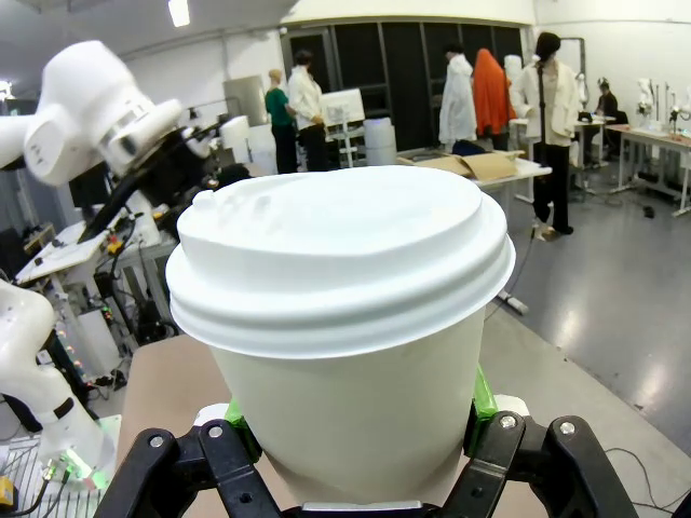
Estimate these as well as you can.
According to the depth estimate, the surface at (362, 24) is 18ft from the camera.
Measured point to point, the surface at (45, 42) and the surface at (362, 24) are 15ft apart.
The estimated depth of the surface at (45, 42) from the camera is 9ft.
